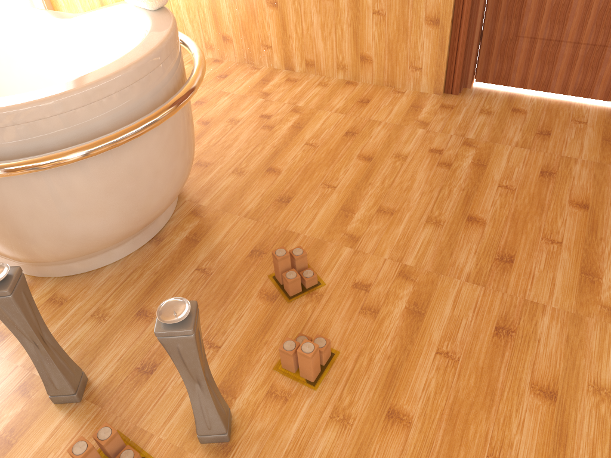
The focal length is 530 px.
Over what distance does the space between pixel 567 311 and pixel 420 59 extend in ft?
4.73

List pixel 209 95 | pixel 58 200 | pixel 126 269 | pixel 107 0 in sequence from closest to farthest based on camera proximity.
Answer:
1. pixel 58 200
2. pixel 126 269
3. pixel 209 95
4. pixel 107 0

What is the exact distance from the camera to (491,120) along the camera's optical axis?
2390 millimetres

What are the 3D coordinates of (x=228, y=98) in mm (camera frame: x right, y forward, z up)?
(-393, 2715, 672)

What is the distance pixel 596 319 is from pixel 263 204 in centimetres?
119

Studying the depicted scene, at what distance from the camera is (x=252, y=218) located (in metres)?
1.99

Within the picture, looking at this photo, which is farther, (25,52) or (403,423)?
(25,52)

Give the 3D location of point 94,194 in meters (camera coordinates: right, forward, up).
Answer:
(-0.61, 1.52, 0.10)

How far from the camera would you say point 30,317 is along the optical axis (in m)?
1.25

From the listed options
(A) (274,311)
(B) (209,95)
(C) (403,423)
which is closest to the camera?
(C) (403,423)

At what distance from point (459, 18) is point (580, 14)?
495 millimetres

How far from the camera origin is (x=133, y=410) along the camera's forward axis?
4.66 ft

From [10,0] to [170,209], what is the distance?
221cm

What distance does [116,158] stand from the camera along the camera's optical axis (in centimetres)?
150

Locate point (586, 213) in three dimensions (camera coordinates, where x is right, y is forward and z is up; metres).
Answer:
(1.00, 1.89, 0.05)

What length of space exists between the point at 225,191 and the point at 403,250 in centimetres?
76

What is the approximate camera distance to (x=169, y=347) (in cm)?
107

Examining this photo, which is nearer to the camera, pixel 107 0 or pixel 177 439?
pixel 177 439

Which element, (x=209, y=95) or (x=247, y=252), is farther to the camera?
(x=209, y=95)

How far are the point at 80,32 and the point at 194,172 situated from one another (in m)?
0.67

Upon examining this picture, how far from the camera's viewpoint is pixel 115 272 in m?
1.82

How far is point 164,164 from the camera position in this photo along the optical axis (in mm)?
1666

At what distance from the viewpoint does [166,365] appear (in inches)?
59.9
